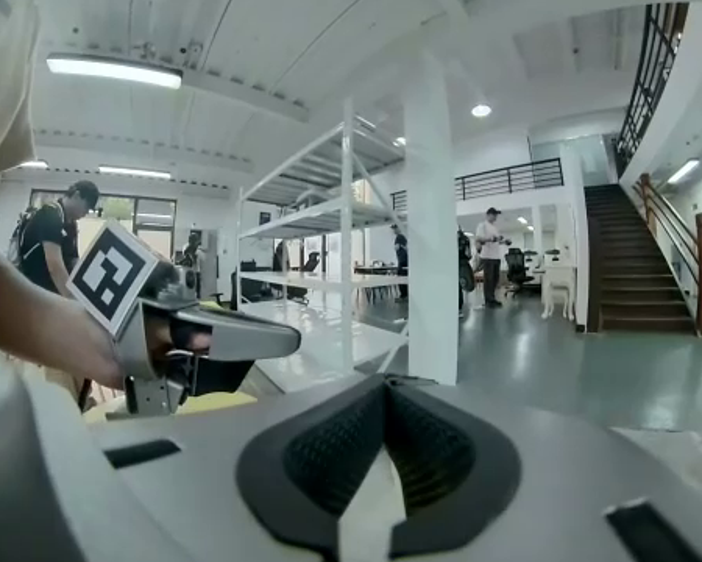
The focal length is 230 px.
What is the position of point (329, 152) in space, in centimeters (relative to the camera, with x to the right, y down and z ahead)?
(-15.5, -82.9, 139.9)

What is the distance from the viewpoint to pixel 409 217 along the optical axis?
135.1cm

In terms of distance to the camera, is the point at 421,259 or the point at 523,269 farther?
the point at 523,269

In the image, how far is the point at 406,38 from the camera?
3.991ft

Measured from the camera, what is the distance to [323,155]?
145.6cm

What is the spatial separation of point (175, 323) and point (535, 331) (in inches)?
119.88

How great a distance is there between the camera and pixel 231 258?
16.221 ft

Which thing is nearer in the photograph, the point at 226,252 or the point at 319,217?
the point at 319,217

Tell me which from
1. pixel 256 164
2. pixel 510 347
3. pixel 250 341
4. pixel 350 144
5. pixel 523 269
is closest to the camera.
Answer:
pixel 250 341

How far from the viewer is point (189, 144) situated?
2915 mm

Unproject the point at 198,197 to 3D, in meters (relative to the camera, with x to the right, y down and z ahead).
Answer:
(-3.227, -1.647, 4.394)

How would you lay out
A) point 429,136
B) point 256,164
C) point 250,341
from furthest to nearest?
point 256,164 > point 429,136 > point 250,341

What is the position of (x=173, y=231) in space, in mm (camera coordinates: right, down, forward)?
(-3616, -895, 4230)

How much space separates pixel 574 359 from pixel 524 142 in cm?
644.1

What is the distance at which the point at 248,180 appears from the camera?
4.25 metres

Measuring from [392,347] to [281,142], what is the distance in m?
3.10

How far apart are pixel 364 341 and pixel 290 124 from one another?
2690 mm

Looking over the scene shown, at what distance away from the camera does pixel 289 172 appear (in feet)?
5.77

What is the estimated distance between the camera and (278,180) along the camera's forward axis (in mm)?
1920

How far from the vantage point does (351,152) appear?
106.1 centimetres

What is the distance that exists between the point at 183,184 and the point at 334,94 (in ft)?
13.08

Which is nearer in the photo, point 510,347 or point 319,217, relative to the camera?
point 319,217

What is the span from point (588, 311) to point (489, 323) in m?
1.22
